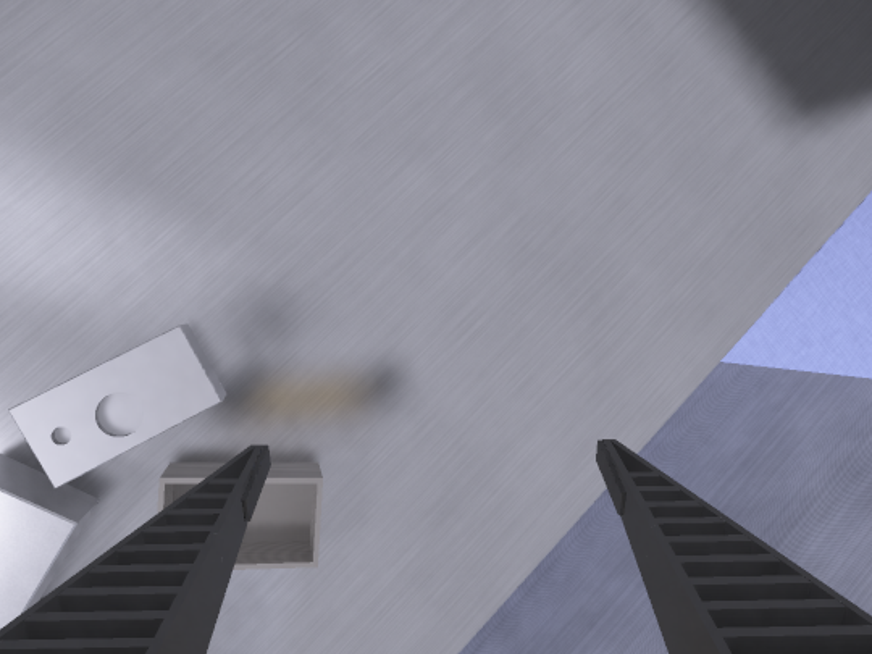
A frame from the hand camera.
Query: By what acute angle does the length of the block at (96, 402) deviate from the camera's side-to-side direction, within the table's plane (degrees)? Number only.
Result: 27
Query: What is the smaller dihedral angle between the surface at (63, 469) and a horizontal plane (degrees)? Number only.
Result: 0
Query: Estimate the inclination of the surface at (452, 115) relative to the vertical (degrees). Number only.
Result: 90
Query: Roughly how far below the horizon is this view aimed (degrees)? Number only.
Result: 76
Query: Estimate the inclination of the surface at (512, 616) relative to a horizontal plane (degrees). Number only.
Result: 90
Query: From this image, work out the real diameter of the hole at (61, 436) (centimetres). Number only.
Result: 0.7
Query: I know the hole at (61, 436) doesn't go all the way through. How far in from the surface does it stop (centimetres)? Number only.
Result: 0.4
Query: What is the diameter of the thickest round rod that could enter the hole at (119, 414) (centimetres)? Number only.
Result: 1.8
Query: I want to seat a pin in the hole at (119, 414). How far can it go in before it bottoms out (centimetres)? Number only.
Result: 0.4
